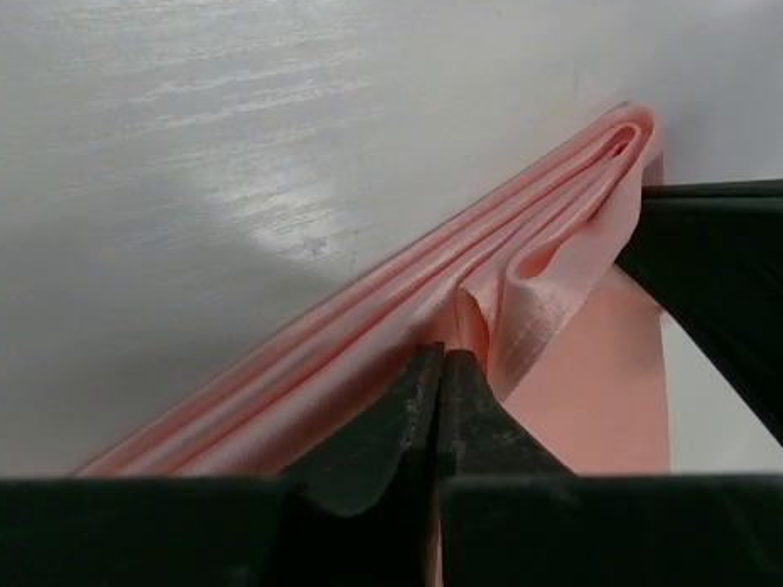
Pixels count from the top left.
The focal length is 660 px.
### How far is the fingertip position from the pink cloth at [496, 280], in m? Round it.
0.02

